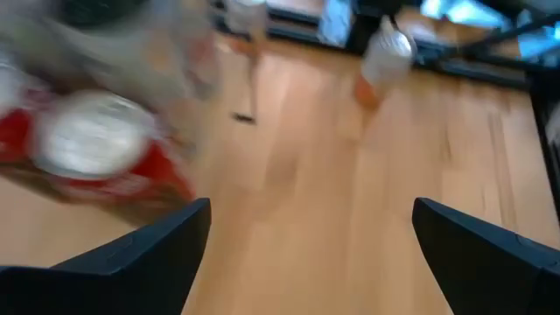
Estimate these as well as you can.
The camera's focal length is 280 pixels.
Give a pixel on a red can, and its distance along the optical axis in millimeters.
Answer: [96, 143], 149mm
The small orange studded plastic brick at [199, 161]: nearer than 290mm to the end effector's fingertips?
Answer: I can't answer that: there isn't a small orange studded plastic brick in the photo.
